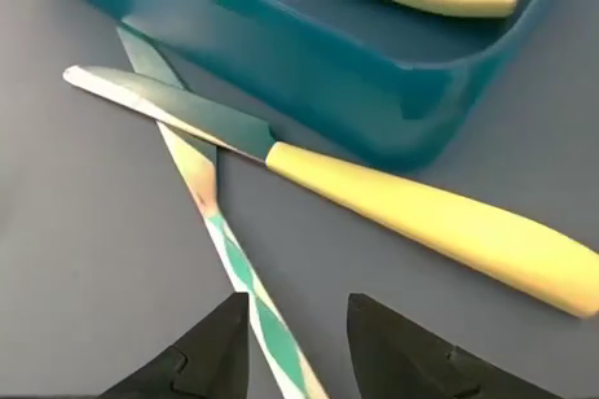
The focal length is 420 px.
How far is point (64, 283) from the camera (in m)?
0.161
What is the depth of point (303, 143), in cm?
15.0
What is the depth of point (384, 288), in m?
0.135
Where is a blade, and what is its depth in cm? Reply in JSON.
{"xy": [219, 123], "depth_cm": 15.0}
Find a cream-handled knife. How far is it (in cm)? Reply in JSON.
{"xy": [494, 240], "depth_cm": 11.6}
